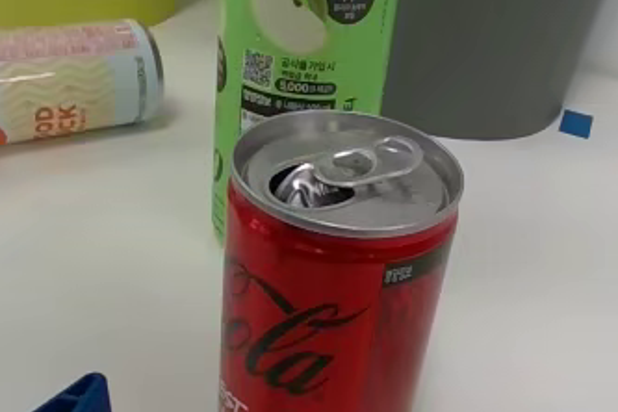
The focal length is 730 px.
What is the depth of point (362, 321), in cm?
15.3
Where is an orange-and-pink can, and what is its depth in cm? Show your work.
Position in the image: (39, 86)
Opposite edges: (43, 29), (52, 138)
Span in pixels = √((52 − 43)² + (138 − 29)²) = 109 px
Real span ≈ 5.1 cm
Depth = focal length × real span / span in pixels = 730 × 5.1 / 109 = 34.2 cm
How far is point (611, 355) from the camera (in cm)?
27.9
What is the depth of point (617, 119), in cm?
47.8
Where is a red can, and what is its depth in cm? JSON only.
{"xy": [331, 323], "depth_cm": 15.2}
